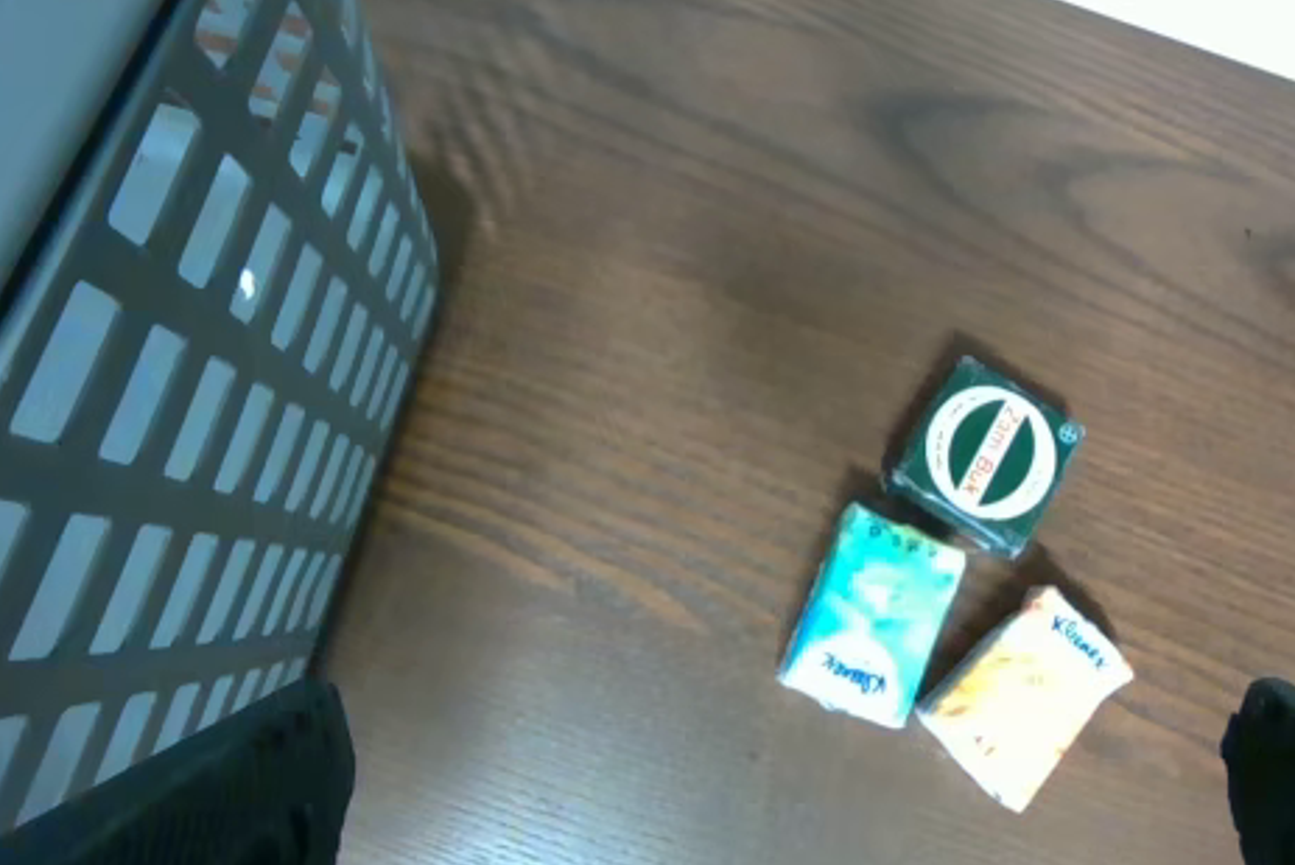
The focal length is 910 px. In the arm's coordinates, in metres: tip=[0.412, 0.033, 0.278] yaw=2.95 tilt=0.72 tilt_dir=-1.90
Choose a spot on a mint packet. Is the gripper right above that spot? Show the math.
Mint packet: pixel (890, 575)
Spot straight below the gripper: (688, 672)
Error right in the image ≈ 0.076 m
Error up in the image ≈ 0.038 m
Image right, in the arm's axes = (cos(yaw), sin(yaw)) = (cos(2.95), sin(2.95)) = (-0.982, 0.190)
Image up, in the arm's axes = (-sin(yaw), cos(yaw)) = (-0.190, -0.982)
Move = error right · image right + error up · image up = 0.076 · (-0.982, 0.190) + 0.038 · (-0.190, -0.982) = (-0.082, -0.023) m
Target = tip + move = (0.412, 0.033) + (-0.082, -0.023) = (0.330, 0.010) m
Length of the move = √((-0.082)² + (-0.023)²) = 0.085 m
Lined up (within 0.02 m)? 0.085 ≥ 0.02, so no
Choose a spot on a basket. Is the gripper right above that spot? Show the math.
Basket: pixel (163, 253)
Spot straight below the gripper: (688, 672)
Error right in the image ≈ -0.106 m
Error up in the image ≈ 0.077 m
Image right, in the arm's axes = (cos(yaw), sin(yaw)) = (cos(2.95), sin(2.95)) = (-0.982, 0.190)
Image up, in the arm's axes = (-sin(yaw), cos(yaw)) = (-0.190, -0.982)
Move = error right · image right + error up · image up = -0.106 · (-0.982, 0.190) + 0.077 · (-0.190, -0.982) = (0.089, -0.096) m
Target = tip + move = (0.412, 0.033) + (0.089, -0.096) = (0.501, -0.063) m
Length of the move = √(0.089² + (-0.096)²) = 0.131 m
Lined up (within 0.02 m)? 0.131 ≥ 0.02, so no
